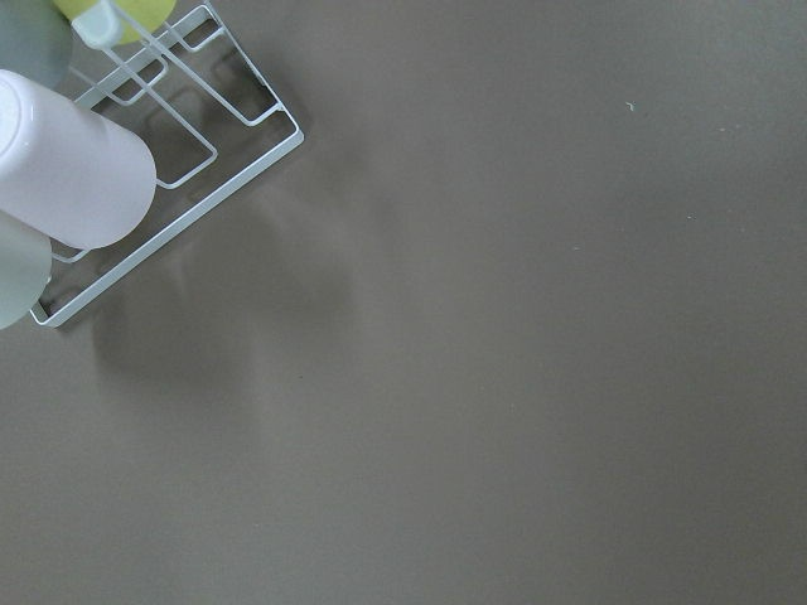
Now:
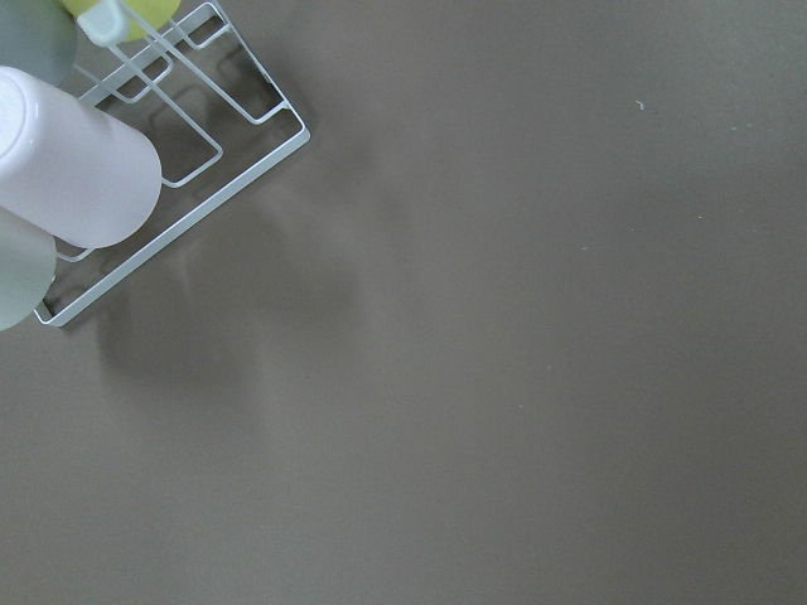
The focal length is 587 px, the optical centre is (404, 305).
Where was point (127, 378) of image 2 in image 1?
[123, 378]
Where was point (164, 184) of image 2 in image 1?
[159, 185]
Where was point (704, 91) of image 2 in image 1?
[693, 92]
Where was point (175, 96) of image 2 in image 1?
[170, 98]
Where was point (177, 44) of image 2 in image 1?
[172, 47]
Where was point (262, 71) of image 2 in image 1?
[257, 73]
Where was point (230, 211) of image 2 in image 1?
[224, 212]
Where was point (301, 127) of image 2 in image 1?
[295, 129]
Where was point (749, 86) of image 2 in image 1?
[738, 87]
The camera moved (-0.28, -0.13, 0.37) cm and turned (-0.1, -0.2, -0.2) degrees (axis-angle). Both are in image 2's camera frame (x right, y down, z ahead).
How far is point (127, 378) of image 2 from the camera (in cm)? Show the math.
Match in image 1: (123, 378)
Lens distortion: small
With the camera's turn undone = (123, 378) rotated by (0.1, 0.2, 0.2) degrees = (125, 376)
Disparity in x = 125 - 127 = -2 px, too small to triangulate
Estimated depth: about 40.7 cm
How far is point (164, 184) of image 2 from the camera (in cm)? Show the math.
Match in image 1: (159, 185)
Lens distortion: small
With the camera's turn undone = (159, 185) rotated by (0.1, 0.2, 0.2) degrees = (162, 183)
Disparity in x = 162 - 164 = -2 px, too small to triangulate
Estimated depth: about 42.5 cm
